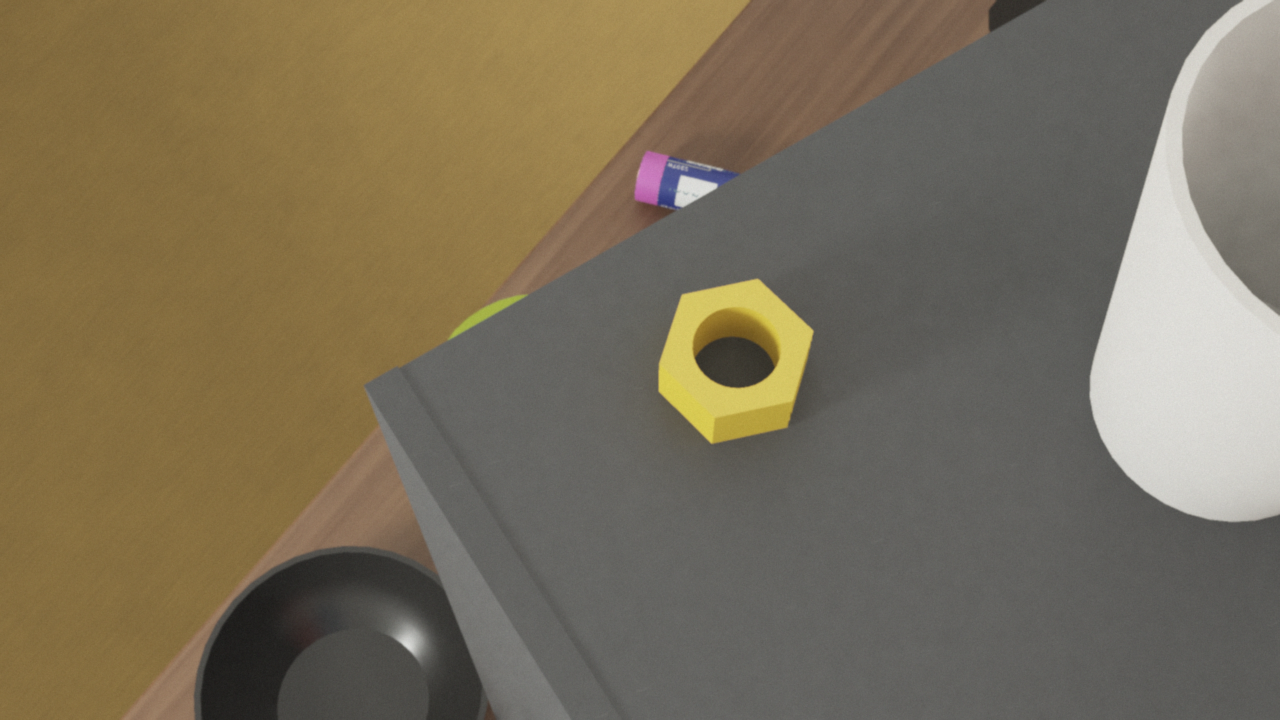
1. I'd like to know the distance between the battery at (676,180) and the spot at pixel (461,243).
Approximately 948 millimetres.
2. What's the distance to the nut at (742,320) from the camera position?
The camera is 406 millimetres from the nut at (742,320).
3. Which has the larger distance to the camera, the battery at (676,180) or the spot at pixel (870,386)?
The battery at (676,180) is further away.
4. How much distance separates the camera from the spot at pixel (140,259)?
1785 millimetres or so.
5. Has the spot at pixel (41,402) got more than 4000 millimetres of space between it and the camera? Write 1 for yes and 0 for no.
0
